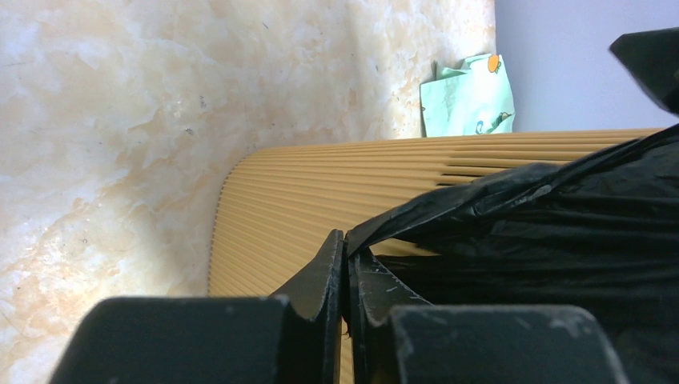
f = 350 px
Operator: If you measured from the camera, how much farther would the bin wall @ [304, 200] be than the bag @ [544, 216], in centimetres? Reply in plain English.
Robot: 8.1 cm.
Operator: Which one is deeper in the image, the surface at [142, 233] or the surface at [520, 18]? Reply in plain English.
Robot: It would be the surface at [520, 18].
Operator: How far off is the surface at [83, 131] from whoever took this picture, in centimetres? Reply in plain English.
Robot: Roughly 21.8 cm from the viewpoint.
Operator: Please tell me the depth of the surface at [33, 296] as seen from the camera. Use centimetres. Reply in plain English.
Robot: The depth is 21.0 cm.
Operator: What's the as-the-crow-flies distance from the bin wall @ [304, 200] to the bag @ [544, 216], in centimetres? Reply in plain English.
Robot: I get 13.6 cm.
